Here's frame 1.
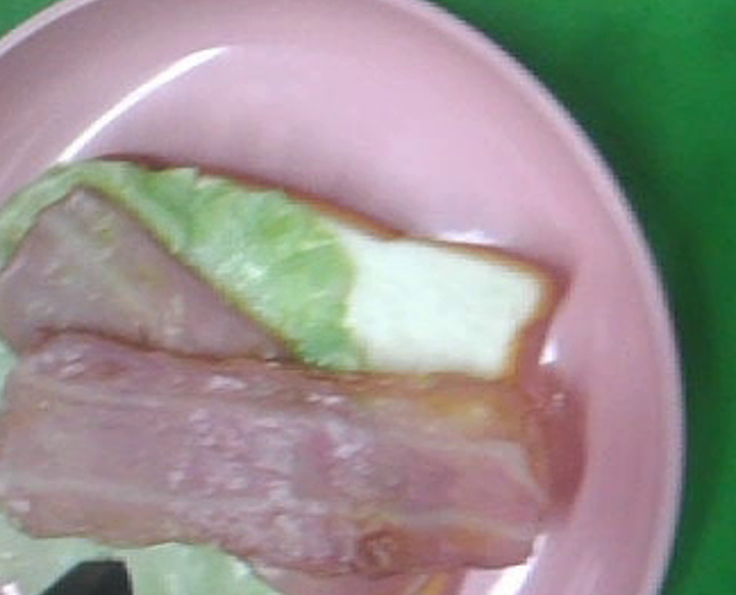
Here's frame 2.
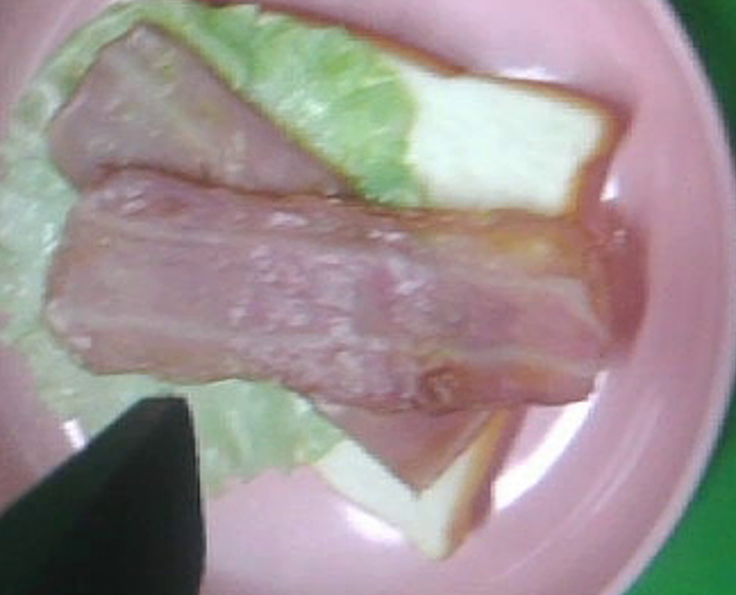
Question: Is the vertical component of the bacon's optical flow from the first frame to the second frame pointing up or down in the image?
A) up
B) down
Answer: A

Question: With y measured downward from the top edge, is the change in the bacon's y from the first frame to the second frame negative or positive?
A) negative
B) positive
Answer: A

